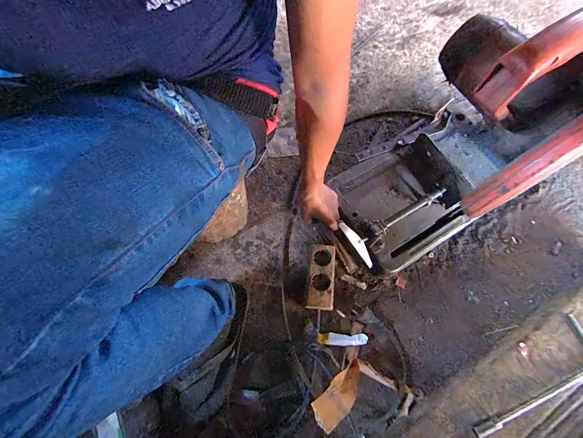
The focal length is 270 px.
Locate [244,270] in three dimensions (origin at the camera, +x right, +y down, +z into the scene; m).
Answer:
(-0.110, 0.121, 0.642)

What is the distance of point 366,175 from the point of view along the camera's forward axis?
0.674m

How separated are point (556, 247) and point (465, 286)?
26.6cm

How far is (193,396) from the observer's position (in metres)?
0.521

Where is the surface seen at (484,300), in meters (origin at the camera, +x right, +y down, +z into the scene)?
(0.446, 0.189, 0.636)

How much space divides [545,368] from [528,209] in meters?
0.393

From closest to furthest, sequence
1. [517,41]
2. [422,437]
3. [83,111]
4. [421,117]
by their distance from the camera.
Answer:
[83,111]
[517,41]
[422,437]
[421,117]

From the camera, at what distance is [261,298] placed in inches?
24.49

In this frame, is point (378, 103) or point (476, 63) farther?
point (378, 103)

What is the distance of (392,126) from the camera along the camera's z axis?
2.576 feet

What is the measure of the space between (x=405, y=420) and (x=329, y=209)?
0.439 meters

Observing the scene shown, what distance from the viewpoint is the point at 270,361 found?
1.910 ft

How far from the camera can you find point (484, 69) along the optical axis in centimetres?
43.1

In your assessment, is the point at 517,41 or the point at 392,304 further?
the point at 392,304

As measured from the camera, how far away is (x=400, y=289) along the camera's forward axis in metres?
0.640

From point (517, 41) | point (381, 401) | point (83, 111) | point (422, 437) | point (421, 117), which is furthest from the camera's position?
point (421, 117)

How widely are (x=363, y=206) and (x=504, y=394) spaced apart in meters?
0.446

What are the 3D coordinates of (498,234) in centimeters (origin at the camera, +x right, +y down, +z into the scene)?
(51.7, 3.9, 68.7)

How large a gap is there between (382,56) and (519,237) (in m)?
0.667

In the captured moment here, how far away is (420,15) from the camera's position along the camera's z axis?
96.8 cm

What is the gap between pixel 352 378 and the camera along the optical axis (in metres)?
0.526

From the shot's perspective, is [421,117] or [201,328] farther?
[421,117]

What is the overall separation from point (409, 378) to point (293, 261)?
0.341 m
